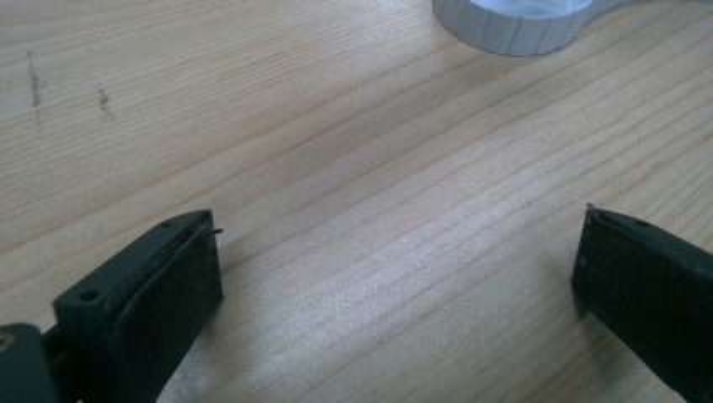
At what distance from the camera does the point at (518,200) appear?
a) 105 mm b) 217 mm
a

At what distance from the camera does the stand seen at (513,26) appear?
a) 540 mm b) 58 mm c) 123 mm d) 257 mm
c

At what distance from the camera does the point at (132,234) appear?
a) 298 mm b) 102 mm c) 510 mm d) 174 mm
b

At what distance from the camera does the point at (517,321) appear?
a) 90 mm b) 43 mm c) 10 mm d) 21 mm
a

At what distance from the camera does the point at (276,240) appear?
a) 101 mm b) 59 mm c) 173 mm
a

